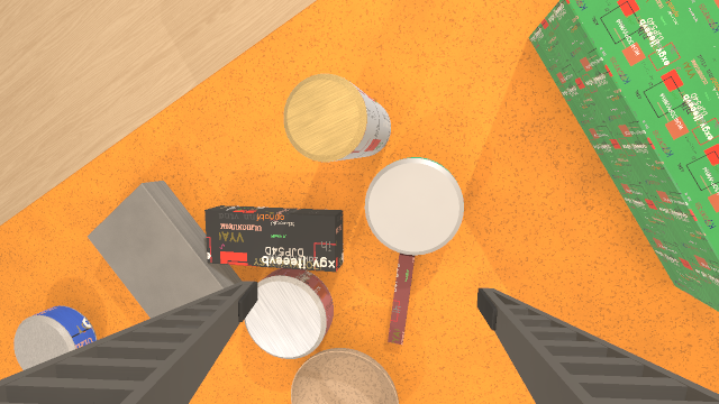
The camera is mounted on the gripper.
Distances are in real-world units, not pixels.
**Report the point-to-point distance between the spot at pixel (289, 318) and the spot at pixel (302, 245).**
7 cm

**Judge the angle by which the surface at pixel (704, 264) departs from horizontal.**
90°

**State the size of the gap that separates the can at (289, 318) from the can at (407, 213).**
8 cm

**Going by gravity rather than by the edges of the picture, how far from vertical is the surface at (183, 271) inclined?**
90°

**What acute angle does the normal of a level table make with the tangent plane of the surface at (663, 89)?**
90°

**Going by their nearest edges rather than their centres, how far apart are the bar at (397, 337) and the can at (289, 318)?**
6 cm

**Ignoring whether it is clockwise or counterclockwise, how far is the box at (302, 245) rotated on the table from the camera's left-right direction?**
0°

